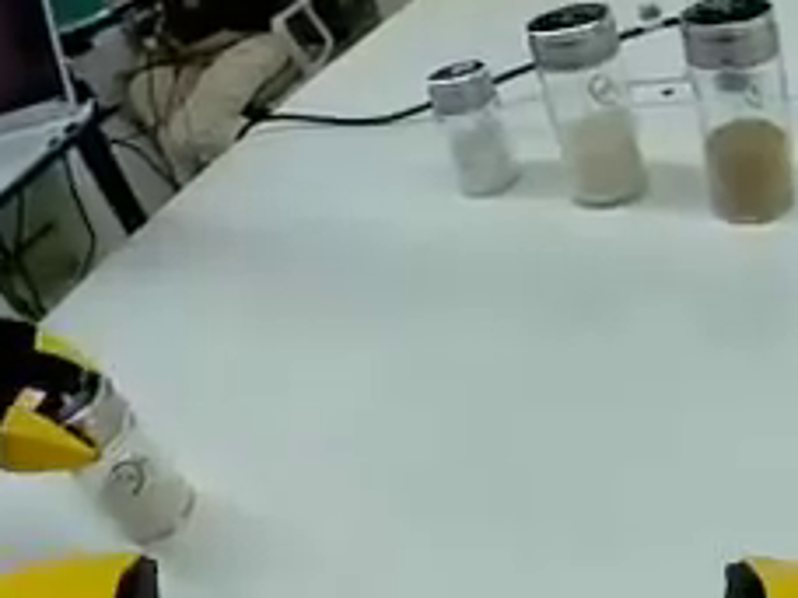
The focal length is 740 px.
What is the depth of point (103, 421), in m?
0.316
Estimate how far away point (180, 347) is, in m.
0.497
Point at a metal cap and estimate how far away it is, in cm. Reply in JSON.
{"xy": [733, 29], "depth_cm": 35.2}
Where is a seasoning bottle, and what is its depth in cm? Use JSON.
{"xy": [575, 36], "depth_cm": 41.3}
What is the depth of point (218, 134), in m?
2.104
